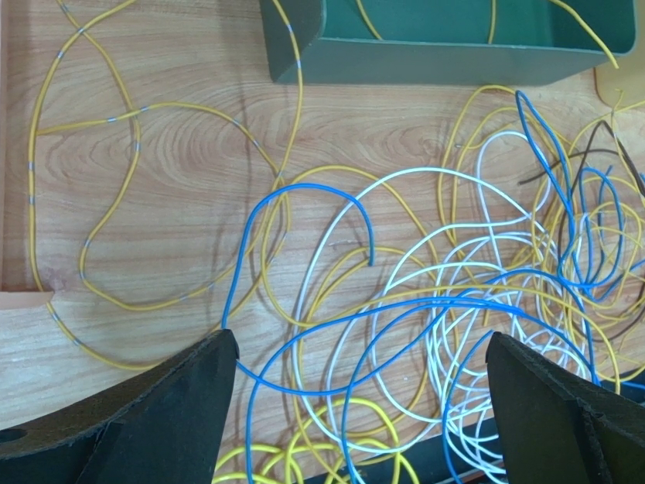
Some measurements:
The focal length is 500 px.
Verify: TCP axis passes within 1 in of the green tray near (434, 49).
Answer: no
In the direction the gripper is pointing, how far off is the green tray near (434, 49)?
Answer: About 14.1 cm along the axis.
